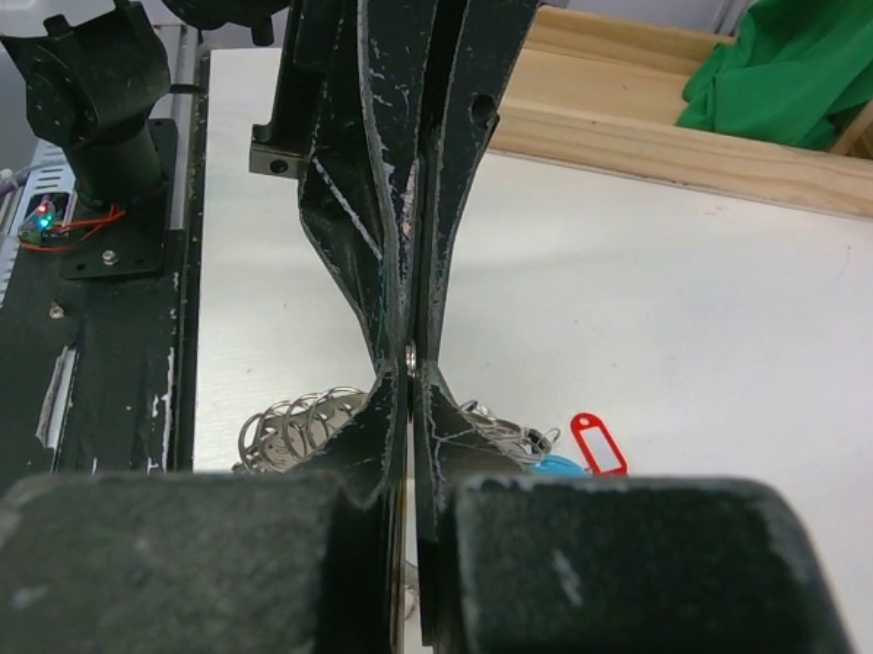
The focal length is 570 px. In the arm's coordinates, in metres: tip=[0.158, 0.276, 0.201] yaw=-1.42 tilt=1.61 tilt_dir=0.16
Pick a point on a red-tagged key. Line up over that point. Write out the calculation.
Red-tagged key: pixel (600, 450)
Where the gripper would land: (379, 581)
Gap right in the picture ≈ 0.132 m
Gap up in the picture ≈ 0.077 m
Picture right, in the arm's axes = (cos(yaw), sin(yaw)) = (cos(-1.42), sin(-1.42)) = (0.150, -0.989)
Picture up, in the arm's axes = (-sin(yaw), cos(yaw)) = (0.989, 0.150)
Move = gap right × picture right + gap up × picture up = 0.132 × (0.150, -0.989) + 0.077 × (0.989, 0.150) = (0.096, -0.119) m
New position = tip + move = (0.158, 0.276) + (0.096, -0.119) = (0.254, 0.157) m
Distance to move = √(0.096² + (-0.119)²) = 0.153 m
Lined up already (within 0.02 m)? 0.153 ≥ 0.02, so no
